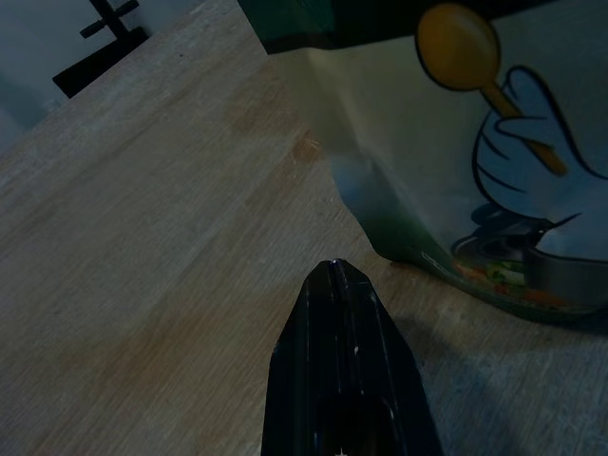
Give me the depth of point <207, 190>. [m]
I'd estimate 0.218 m.
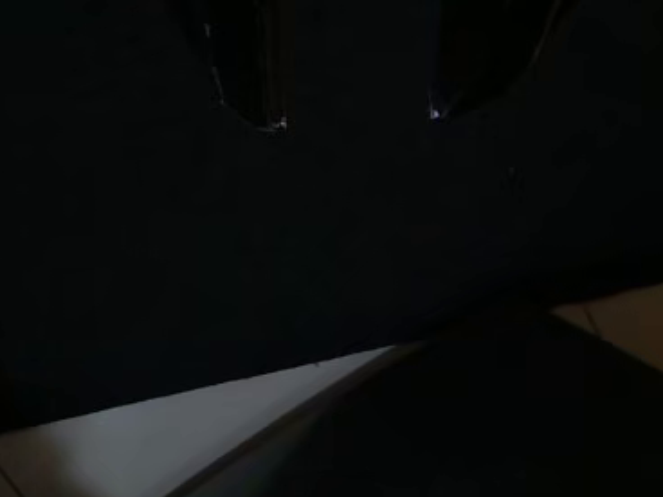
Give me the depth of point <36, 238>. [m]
I'd estimate 0.583 m.
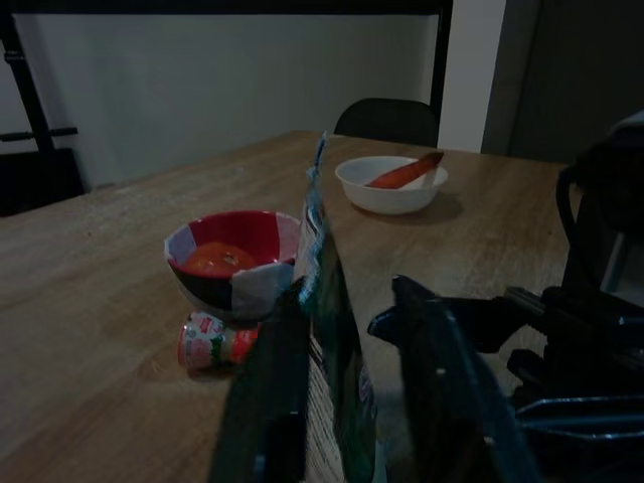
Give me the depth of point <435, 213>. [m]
I'd estimate 0.548 m.
